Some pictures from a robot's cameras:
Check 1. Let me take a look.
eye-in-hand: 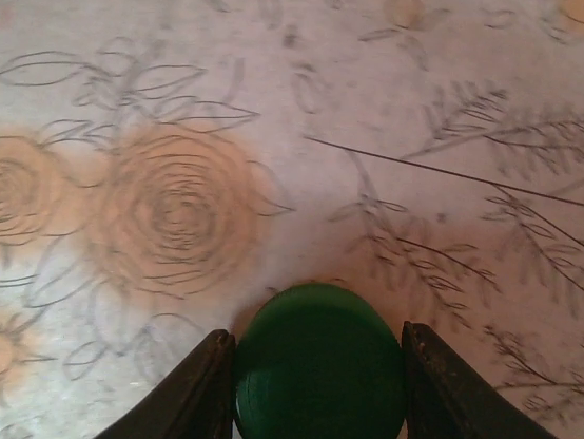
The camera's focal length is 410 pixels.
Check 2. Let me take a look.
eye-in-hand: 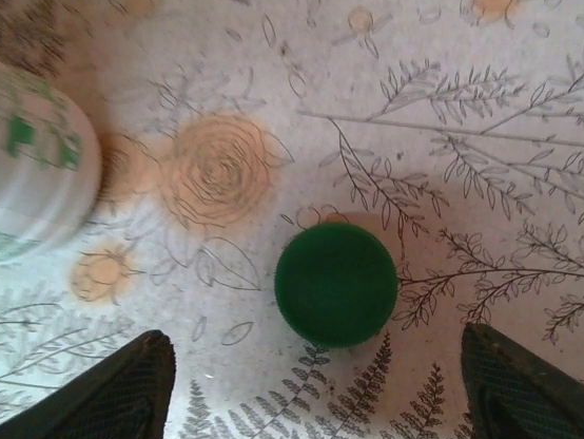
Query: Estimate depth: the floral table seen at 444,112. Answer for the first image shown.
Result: ~4.0 inches
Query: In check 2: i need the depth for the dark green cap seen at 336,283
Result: ~5.0 inches
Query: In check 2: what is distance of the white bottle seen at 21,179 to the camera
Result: ~4.6 inches
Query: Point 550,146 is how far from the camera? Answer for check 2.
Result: ~5.3 inches
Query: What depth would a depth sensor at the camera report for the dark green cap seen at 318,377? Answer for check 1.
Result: ~3.3 inches
